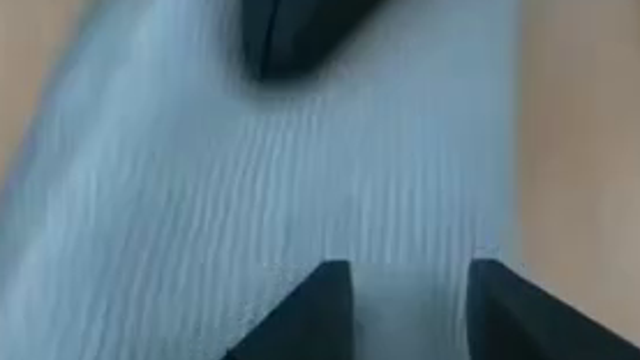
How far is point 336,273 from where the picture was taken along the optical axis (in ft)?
0.331

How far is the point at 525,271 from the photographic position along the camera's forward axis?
145 millimetres

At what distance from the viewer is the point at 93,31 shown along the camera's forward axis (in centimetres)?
18.0

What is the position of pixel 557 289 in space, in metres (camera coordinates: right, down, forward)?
(0.046, 0.021, 0.142)

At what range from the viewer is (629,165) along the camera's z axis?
16.1cm

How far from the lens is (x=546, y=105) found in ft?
0.559

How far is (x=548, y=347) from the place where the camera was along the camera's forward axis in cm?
7.6

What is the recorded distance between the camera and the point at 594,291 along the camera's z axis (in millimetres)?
142

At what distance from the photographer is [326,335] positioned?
80 millimetres

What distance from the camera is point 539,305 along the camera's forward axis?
0.287 feet
